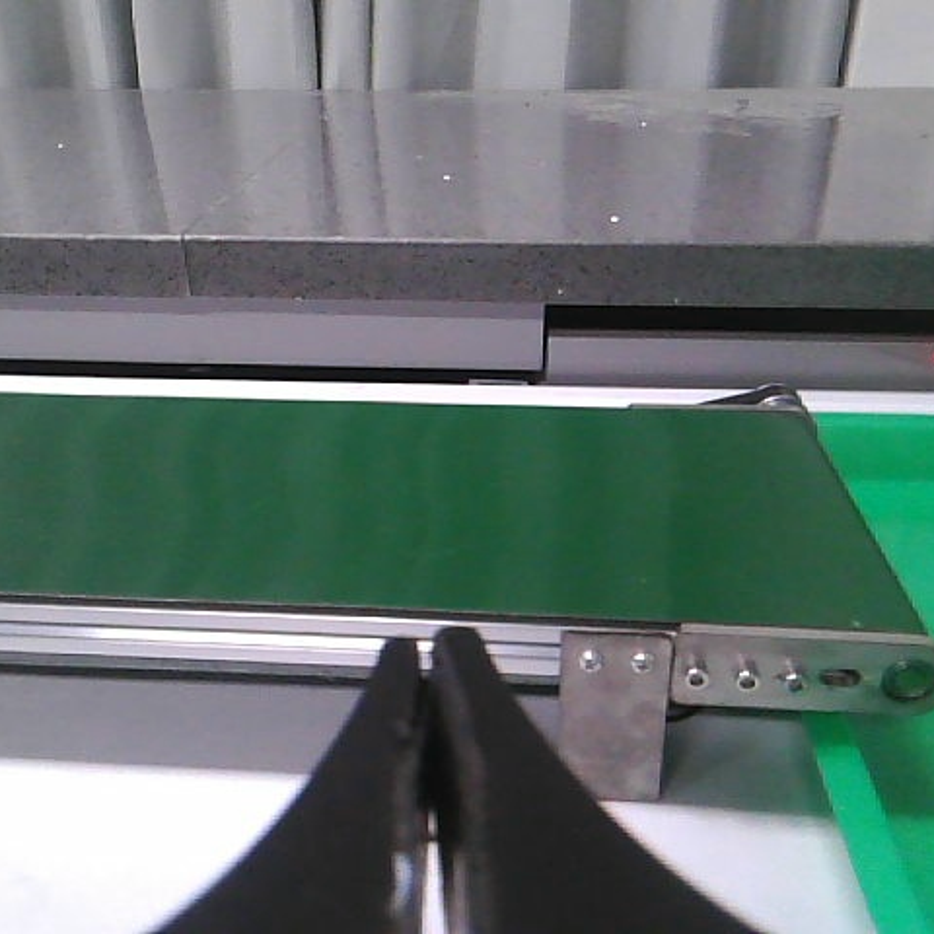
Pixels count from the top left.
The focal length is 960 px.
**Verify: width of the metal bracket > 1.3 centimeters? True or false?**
True

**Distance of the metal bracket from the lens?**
I'd say 29.8 centimeters.

